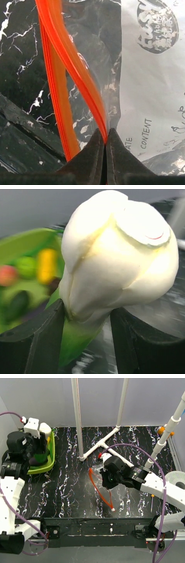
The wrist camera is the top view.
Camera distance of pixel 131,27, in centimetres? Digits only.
27.6

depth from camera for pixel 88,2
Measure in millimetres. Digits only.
285

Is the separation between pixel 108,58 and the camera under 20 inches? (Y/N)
Y

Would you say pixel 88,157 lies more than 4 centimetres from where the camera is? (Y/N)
Y

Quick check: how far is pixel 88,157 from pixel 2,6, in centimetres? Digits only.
30.7

